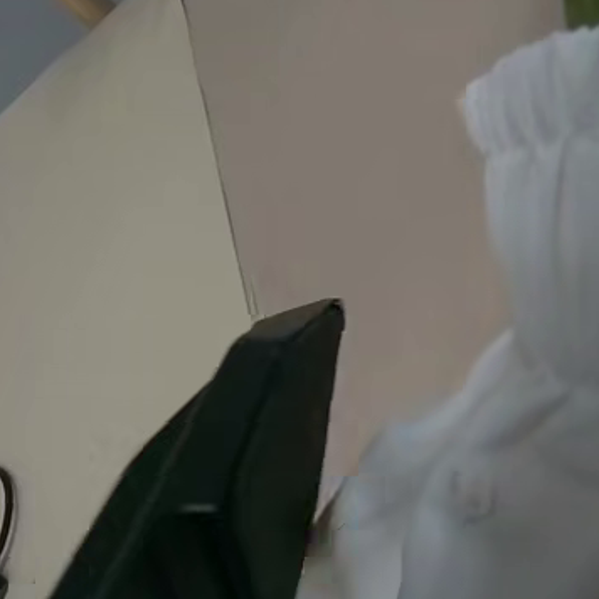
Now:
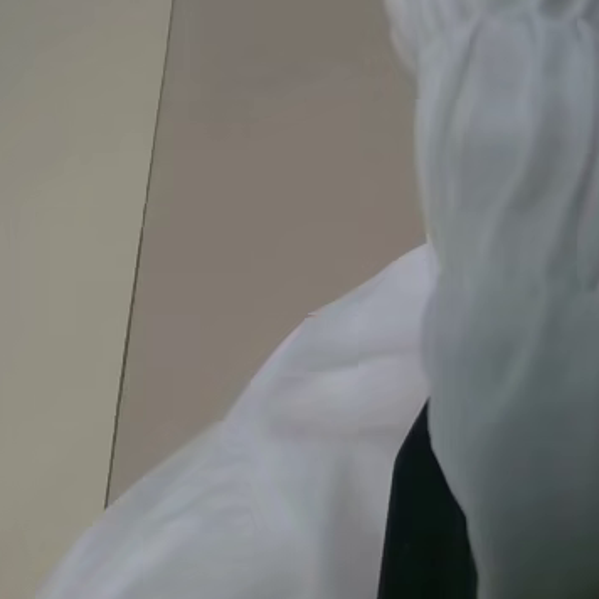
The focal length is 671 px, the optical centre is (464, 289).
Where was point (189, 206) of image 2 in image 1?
hidden
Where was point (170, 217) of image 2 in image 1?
hidden
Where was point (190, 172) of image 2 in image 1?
hidden
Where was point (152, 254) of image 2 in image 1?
hidden
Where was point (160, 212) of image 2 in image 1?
hidden
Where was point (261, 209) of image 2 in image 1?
[348, 392]
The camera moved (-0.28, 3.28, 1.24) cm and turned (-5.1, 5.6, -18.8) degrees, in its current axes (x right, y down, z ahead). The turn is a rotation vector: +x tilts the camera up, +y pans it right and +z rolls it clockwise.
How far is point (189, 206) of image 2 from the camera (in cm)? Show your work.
In image 1: hidden, so can't triangulate
Estimated depth ≈ 32.4 cm
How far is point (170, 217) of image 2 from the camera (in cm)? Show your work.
In image 1: hidden, so can't triangulate
Estimated depth ≈ 32.5 cm
